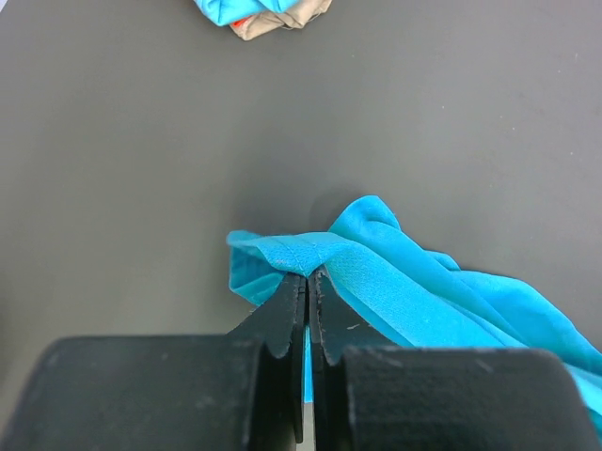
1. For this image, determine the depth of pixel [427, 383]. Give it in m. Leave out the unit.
0.031
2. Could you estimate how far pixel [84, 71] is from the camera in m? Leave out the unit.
0.261
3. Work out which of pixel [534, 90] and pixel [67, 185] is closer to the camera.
pixel [67, 185]
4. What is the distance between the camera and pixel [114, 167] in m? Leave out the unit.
0.258
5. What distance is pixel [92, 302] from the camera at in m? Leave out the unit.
0.249
